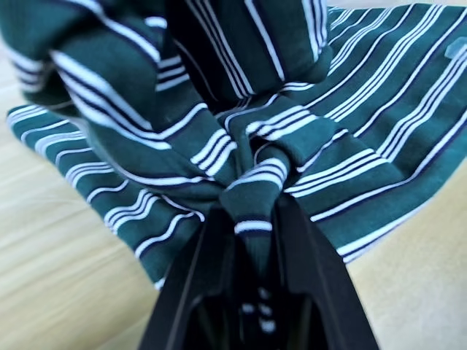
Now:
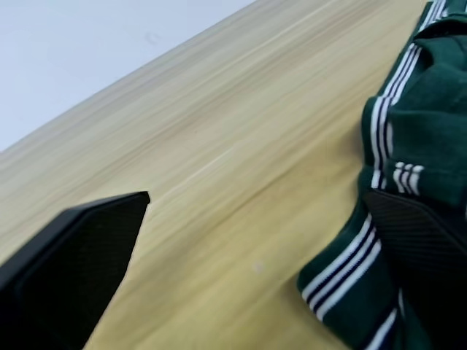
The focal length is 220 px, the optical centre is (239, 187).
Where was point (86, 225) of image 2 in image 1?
on the gripper
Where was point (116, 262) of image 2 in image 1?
on the gripper
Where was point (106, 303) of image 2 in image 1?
on the gripper
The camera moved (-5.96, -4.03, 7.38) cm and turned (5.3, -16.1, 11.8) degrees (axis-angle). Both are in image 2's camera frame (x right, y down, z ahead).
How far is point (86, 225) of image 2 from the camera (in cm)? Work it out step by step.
In image 1: it moves with the camera, so can't triangulate
Depth by eye ≈ 5.7 cm
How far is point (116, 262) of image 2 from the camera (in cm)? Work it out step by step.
In image 1: it moves with the camera, so can't triangulate
Depth by eye ≈ 7.1 cm
